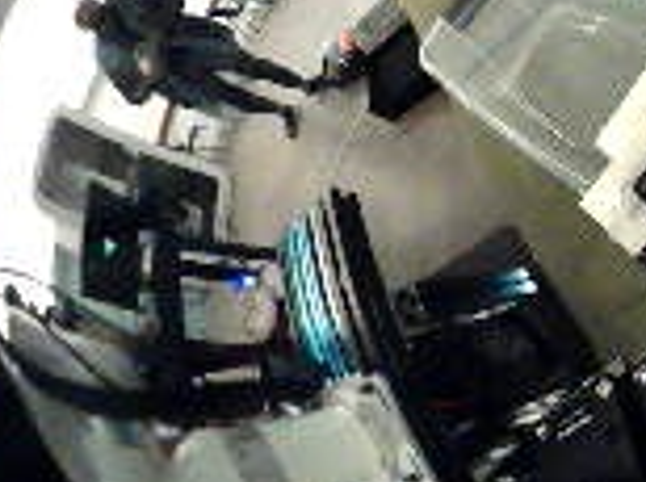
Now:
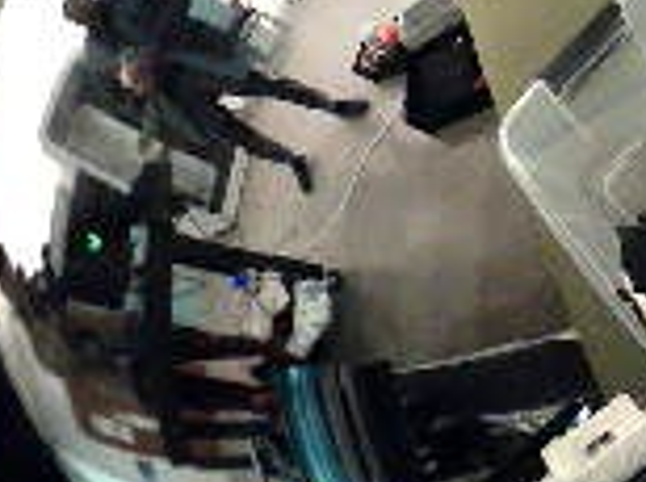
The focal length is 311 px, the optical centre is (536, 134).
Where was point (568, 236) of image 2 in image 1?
[458, 88]
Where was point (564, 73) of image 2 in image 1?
[457, 11]
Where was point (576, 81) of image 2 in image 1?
[469, 16]
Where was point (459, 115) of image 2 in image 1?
[414, 100]
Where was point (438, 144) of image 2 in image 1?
[400, 129]
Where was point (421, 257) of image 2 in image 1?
[399, 228]
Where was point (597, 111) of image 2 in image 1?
[494, 42]
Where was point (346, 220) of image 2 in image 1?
hidden
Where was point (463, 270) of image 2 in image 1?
[436, 228]
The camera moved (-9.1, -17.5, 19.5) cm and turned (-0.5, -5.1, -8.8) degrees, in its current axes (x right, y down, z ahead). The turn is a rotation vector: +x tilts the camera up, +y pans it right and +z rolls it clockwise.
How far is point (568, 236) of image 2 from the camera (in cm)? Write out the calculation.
Match in image 1: (458, 88)
Lens distortion: small
Without the rotation = (458, 88) rotated by (0.5, 5.1, 8.8) degrees = (495, 77)
Disparity in y = 77 - 236 = -159 px
Pixels from centre = 77 - 134 = -57 px
Depth = (focal length * move down - pixels from centre * move ahead) / disparity = (311 * (-17.5) - (-57) * 19.5) / (-159) = (-5442.5 - (-1111.5)) / (-159) = -4331 / (-159) = 27.2 cm
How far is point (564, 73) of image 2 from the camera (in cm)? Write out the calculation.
Match in image 1: (457, 11)
Lens distortion: too large to triangulate
Depth ≈ 35.0 cm
